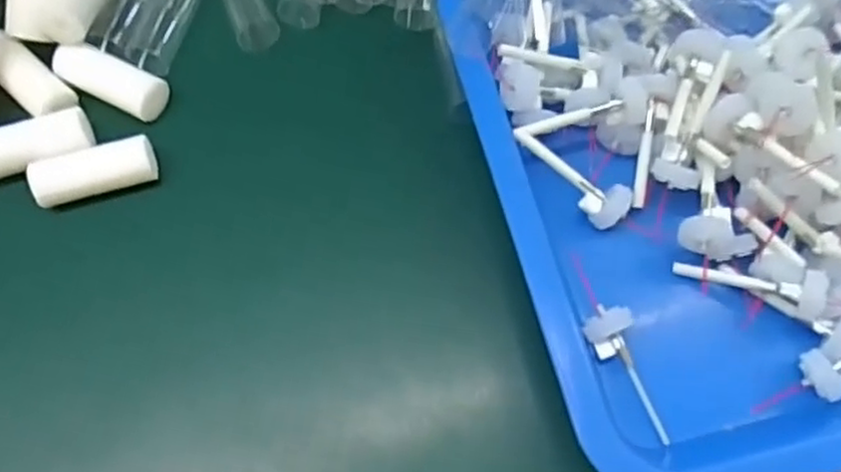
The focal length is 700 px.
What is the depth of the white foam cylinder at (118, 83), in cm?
32.6
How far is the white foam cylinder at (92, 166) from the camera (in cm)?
30.7
